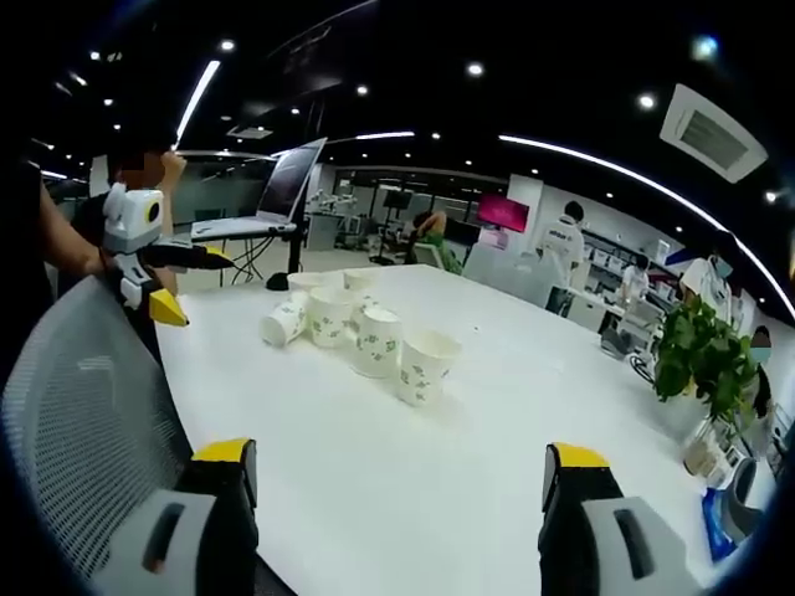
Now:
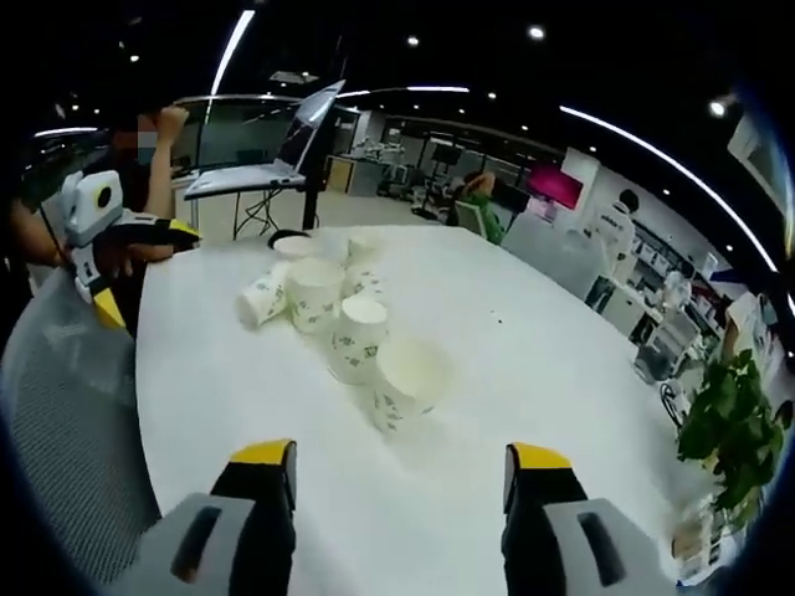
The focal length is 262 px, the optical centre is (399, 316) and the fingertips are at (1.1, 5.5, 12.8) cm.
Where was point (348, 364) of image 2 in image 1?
[372, 360]
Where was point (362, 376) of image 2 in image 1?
[384, 370]
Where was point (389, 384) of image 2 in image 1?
[417, 352]
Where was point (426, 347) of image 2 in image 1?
[436, 332]
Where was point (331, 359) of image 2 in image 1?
[355, 362]
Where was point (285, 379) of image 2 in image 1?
[320, 380]
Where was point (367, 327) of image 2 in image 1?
[386, 325]
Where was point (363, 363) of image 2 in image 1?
[385, 357]
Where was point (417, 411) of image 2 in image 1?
[439, 373]
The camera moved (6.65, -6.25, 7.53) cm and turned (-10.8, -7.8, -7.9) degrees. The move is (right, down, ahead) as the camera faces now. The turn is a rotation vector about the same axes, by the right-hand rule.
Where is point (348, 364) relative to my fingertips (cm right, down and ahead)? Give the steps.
In image 1: (372, 360)
Lens distortion: small
Corrected for the turn = (372, 360) rotated by (10.8, 7.8, 7.9) degrees = (406, 309)
Parallax in x = 406 − 348 = 58 px
Pixels from centre = 406 − 399 = 7 px
Depth = (focal length × move right − pixels from centre × move ahead) ÷ parallax = (262 × 6.65 − 7 × 7.53) ÷ 58 = (1742.3 − 52.71) ÷ 58 = 1689.59 ÷ 58 = 29.1 cm
Right of the camera ≈ -5.8 cm
Down from the camera ≈ 5.5 cm
From the fingertips = (right, down, depth) − fingertips = (-5.8, 5.5, 29.1) − (1.1, 5.5, 12.8) = (-6.9, 0.0, 16.3) cm
Is that point where the fingertips would close? no
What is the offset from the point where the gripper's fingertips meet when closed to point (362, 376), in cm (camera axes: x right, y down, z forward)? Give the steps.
In image 1: (384, 370)
Lens distortion: small
Corrected for the turn = (384, 370) rotated by (10.8, 7.8, 7.9) degrees = (416, 320)
Parallax in y = 320 − 376 = -56 px
Pixels from centre = 320 − 316 = 4 px
Depth = (focal length × move down − pixels from centre × move ahead) ÷ parallax = (262 × (-6.25) − 4 × 7.53) ÷ (-56) = (-1637.5 − 30.12) ÷ (-56) = -1667.62 ÷ (-56) = 29.8 cm
Right of the camera ≈ -4.3 cm
Down from the camera ≈ 7.1 cm
From the fingertips = (right, down, depth) − fingertips = (-4.3, 7.1, 29.8) − (1.1, 5.5, 12.8) = (-5.4, 1.6, 17.0) cm
Is that point where the fingertips would close? no
